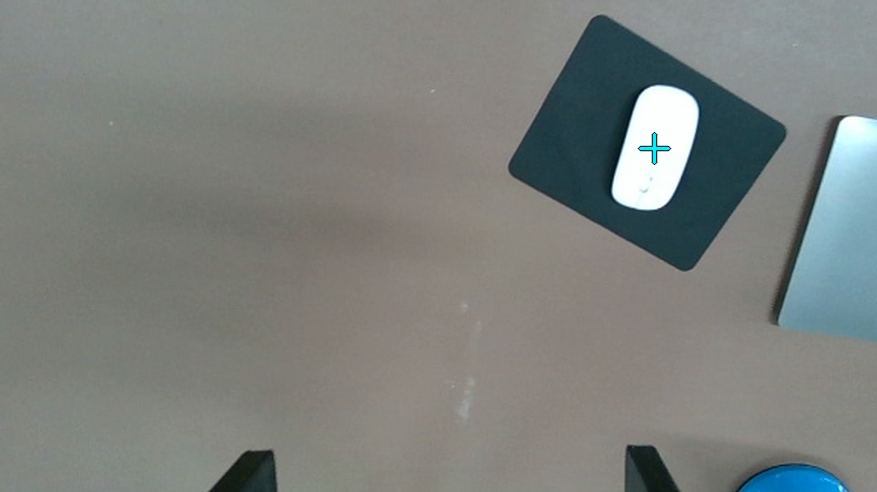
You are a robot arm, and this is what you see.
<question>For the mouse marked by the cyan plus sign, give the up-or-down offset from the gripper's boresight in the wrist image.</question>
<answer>Up by 10.9 centimetres.</answer>
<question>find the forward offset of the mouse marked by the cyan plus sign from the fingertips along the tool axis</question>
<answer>37.6 centimetres.</answer>
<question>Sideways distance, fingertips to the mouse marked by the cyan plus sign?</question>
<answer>Right by 15.6 centimetres.</answer>
